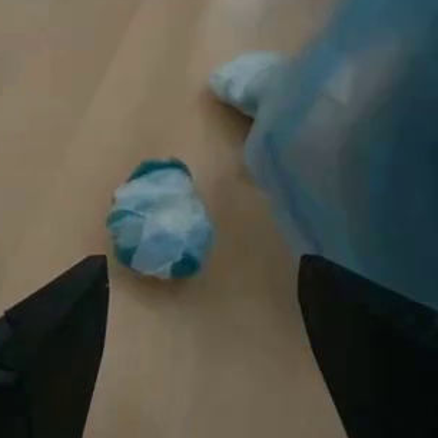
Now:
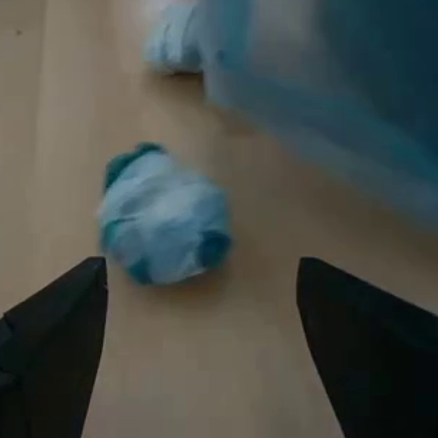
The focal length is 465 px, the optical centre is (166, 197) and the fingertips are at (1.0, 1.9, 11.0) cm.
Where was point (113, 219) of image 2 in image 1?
[124, 209]
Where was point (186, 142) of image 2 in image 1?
[208, 172]
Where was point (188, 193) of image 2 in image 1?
[189, 220]
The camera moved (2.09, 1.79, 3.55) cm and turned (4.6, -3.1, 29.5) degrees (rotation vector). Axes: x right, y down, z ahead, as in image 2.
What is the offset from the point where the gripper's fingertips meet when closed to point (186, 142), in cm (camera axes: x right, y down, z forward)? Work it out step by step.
In image 1: (208, 172)
Lens distortion: small
With the camera's turn undone = (208, 172) rotated by (-4.6, 3.1, -29.5) degrees = (224, 184)
Shift in y = 184 − 142 = 42 px
Pixels from centre = 184 − 197 = -13 px
Depth = (focal length × move down − pixels from centre × move ahead) ÷ shift = (465 × 1.79 − (-13) × 3.55) ÷ 42 = (832.35 − (-46.15)) ÷ 42 = 878.5 ÷ 42 = 20.9 cm
Right of the camera = (x − centre x) × depth ÷ focal length = (186 − 166) × 20.9 ÷ 465 = 0.9 cm
Down from the camera = (y − centre y) × depth ÷ focal length = (142 − 197) × 20.9 ÷ 465 = -2.5 cm
From the fingertips = (right, down, depth) − fingertips = (0.9, -2.5, 20.9) − (1.0, 1.9, 11.0) = (-0.1, -4.4, 9.9) cm
Would closing now pinch that exact spot? no
